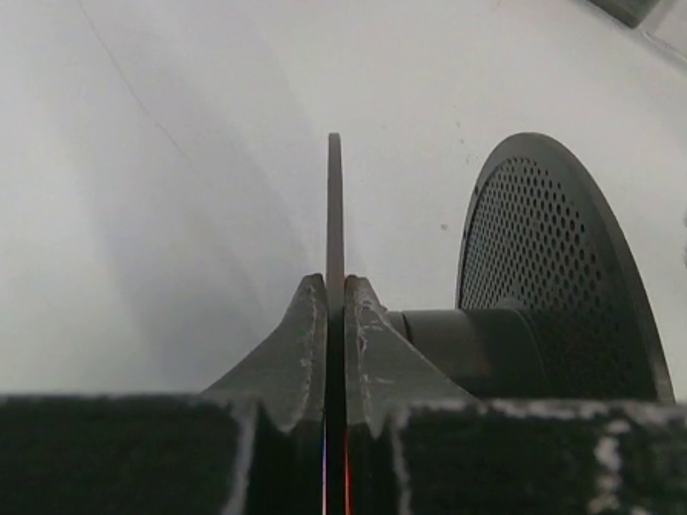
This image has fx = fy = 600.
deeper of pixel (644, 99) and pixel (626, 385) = pixel (644, 99)
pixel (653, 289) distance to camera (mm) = 422
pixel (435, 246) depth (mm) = 411
